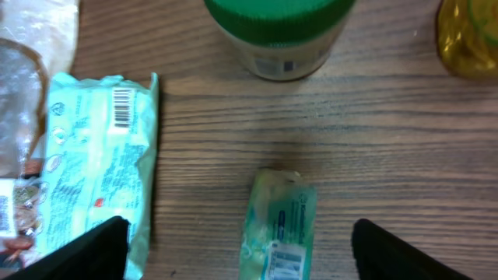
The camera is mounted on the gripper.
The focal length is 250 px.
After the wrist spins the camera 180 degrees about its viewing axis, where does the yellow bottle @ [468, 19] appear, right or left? Left
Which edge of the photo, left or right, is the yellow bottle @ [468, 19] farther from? Left
